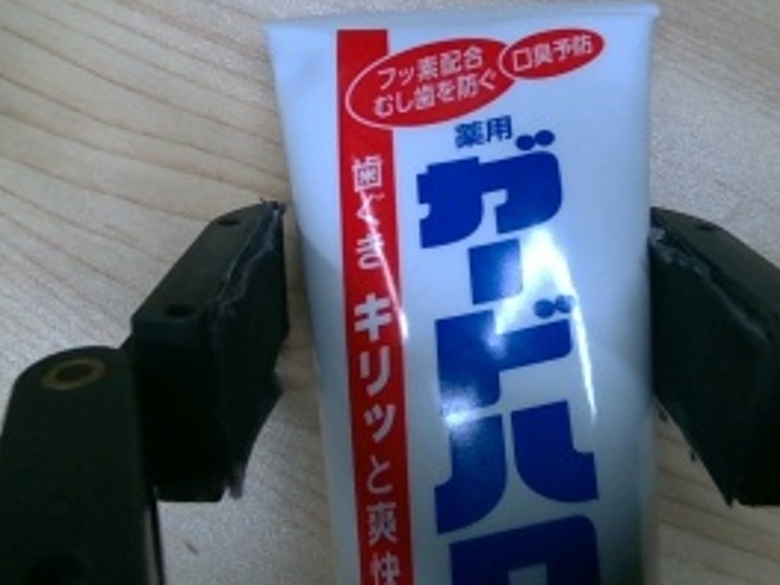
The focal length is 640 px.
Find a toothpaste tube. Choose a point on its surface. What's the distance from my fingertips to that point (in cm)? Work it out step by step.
Where the fingertips would meet: at (457, 267), depth ≈ 11.2 cm
Toothpaste tube: at (465, 113), depth ≈ 9.1 cm
Forward = object depth − fingertip depth = 9.1 − 11.2 = -2.1 cm
Right of the fingertips ≈ -0.1 cm
Down from the fingertips ≈ -2.3 cm
Distance = √(forward² + right² + down²) = √((-2.1)² + (-0.1)² + (-2.3)²) = 3.1 cm
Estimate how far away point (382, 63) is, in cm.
9.3
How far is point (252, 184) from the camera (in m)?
0.11
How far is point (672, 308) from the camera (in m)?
0.08
